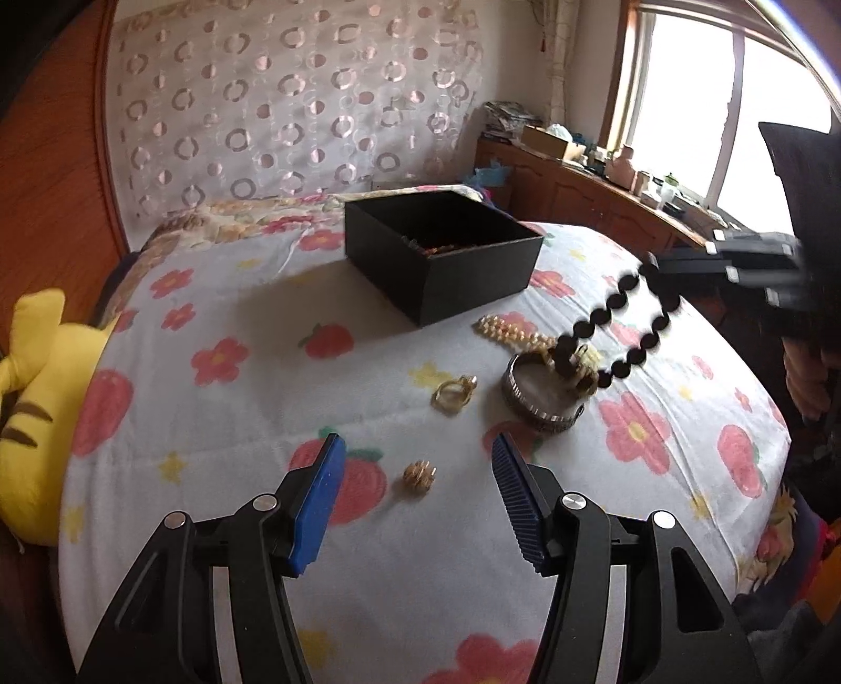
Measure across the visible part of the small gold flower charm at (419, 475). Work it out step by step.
Actual size ≈ 1.6 cm
Edge pixels: (409, 488), (430, 463)
Apparent size = √((430 - 409)² + (488 - 463)²) = 33 px
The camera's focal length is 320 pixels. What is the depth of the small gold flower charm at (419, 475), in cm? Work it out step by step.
Distance from the camera = focal length × actual size / apparent size = 320 × 1.6 / 33 = 15.5 cm
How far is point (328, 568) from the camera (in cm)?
11.4
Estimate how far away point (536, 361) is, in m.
0.216
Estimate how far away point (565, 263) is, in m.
0.349
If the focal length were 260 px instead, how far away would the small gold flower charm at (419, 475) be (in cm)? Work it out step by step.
Distance from the camera = focal length × actual size / apparent size = 260 × 1.6 / 33 = 12.6 cm
